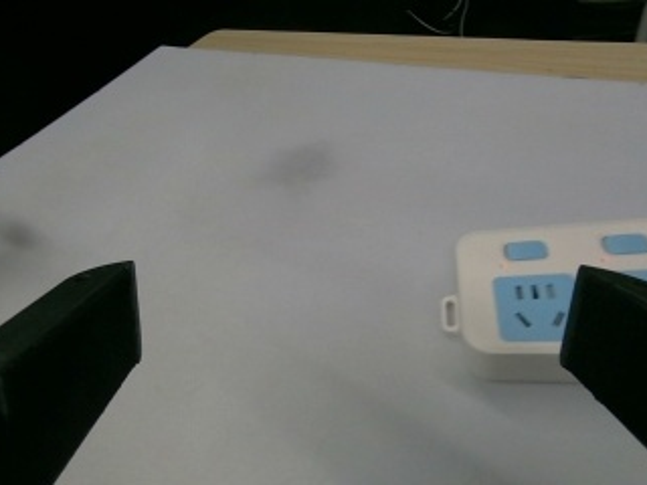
The z-distance from the camera to pixel <613, 75> is 339 millimeters.
In camera coordinates, pixel <451, 186> has a depth of 295 millimeters.
Given pixel <534, 85> and pixel <134, 114>, the farther one from the lens is pixel <134, 114>.
In camera coordinates, pixel <421, 237> has a depth of 273 millimeters.
Of the two, pixel <298, 427> and pixel <9, 180>, the one nearest the camera is pixel <298, 427>.
The segment joining pixel <613, 75> and pixel <134, 114> has a length of 480 millimeters.
Measured point to point, pixel <298, 427> and pixel <421, 237> are 132 millimeters apart.
